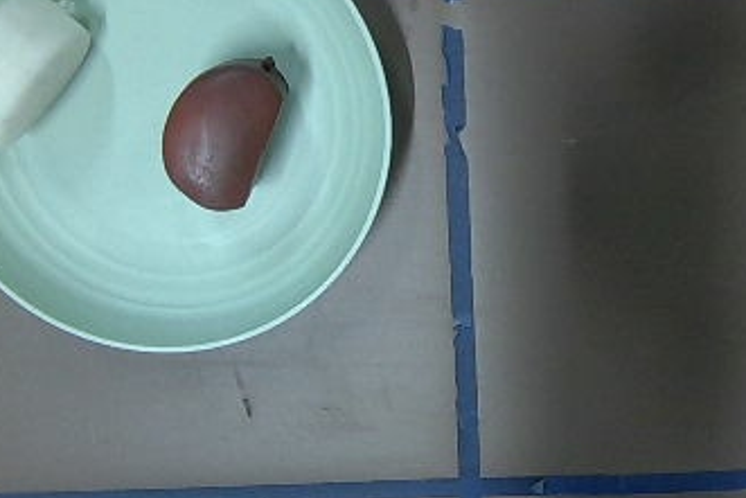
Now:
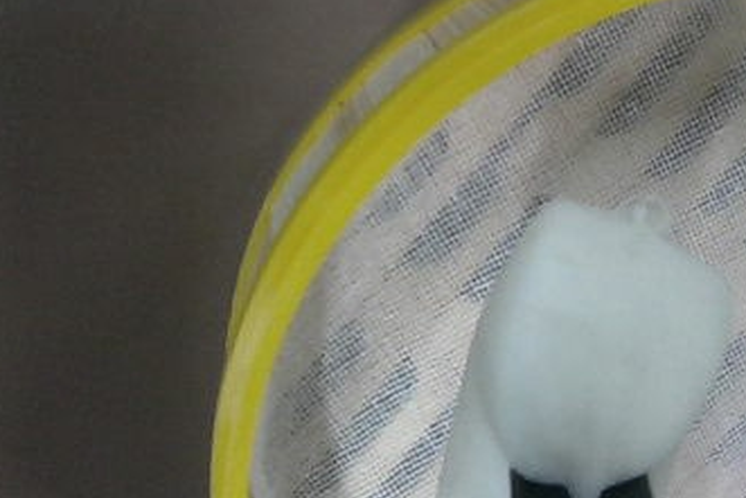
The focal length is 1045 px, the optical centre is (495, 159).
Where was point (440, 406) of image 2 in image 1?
out of view
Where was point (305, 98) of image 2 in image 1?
out of view
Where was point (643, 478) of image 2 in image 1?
on the gripper
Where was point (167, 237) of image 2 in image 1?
out of view
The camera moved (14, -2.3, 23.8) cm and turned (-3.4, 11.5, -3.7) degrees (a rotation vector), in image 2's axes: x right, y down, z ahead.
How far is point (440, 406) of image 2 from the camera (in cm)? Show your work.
Match in image 1: out of view, so can't triangulate
Depth by eye ≈ 22.8 cm
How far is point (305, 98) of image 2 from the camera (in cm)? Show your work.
Match in image 1: out of view, so can't triangulate
Depth by eye ≈ 24.3 cm
